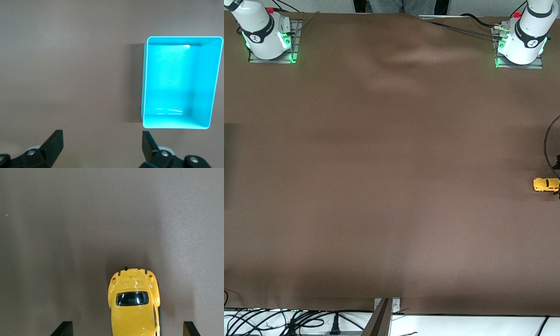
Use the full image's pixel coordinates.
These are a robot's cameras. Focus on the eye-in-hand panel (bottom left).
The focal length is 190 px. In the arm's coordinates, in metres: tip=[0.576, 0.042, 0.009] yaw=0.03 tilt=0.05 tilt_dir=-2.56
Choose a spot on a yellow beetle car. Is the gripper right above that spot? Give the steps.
Yellow beetle car: pixel (136, 322)
Spot straight below the gripper: (128, 324)
Offset right in the picture ≈ 0.007 m
Offset up in the picture ≈ 0.008 m
Picture right, in the arm's axes = (cos(yaw), sin(yaw)) = (cos(0.03), sin(0.03)) = (1.000, 0.030)
Picture up, in the arm's axes = (-sin(yaw), cos(yaw)) = (-0.030, 1.000)
Move = offset right · picture right + offset up · picture up = 0.007 · (1.000, 0.030) + 0.008 · (-0.030, 1.000) = (0.007, 0.008) m
Goal = tip + move = (0.576, 0.042) + (0.007, 0.008) = (0.583, 0.050) m
Distance to move = √(0.007² + 0.008²) = 0.011 m
Lined up (within 0.02 m)? 0.011 < 0.02, so yes
